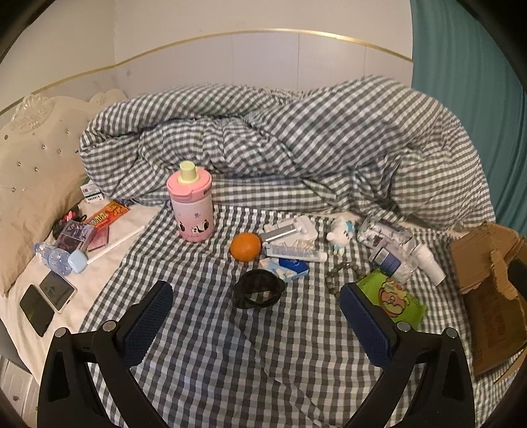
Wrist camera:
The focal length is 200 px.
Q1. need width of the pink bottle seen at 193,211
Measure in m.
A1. 0.078 m

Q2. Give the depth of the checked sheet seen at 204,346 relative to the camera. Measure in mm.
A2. Approximately 246 mm.

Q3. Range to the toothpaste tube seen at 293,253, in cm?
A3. 34.6 cm or so.

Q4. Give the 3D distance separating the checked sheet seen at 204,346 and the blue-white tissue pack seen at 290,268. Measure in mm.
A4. It's about 186 mm.

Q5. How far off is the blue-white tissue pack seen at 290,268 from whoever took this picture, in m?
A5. It's roughly 0.333 m from the lens.

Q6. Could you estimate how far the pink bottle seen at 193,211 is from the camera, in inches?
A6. 14.1 in or so.

